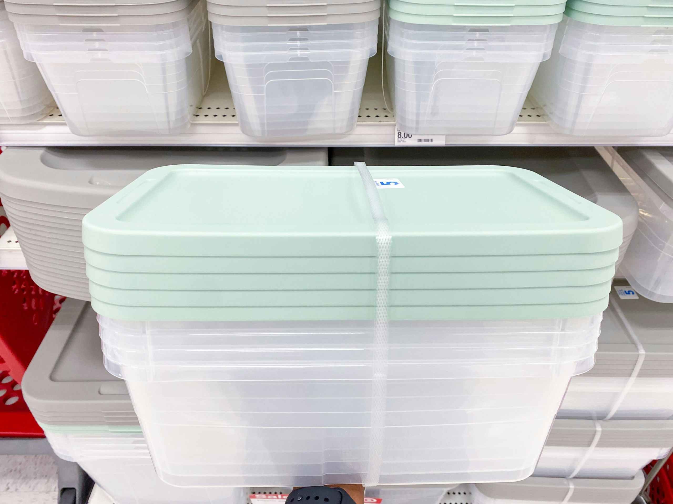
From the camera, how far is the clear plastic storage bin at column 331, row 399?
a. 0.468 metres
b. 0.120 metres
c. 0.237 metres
a. 0.468 metres
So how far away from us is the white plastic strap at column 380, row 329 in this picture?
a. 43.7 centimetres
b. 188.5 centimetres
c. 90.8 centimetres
a. 43.7 centimetres
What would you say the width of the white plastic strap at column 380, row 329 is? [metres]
0.009 metres
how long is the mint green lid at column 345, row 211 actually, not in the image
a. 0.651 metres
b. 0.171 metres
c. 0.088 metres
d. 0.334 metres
d. 0.334 metres
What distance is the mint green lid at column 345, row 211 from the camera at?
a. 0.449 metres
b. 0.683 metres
a. 0.449 metres
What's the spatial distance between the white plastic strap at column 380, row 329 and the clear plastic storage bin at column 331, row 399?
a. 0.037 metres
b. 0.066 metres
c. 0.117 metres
b. 0.066 metres
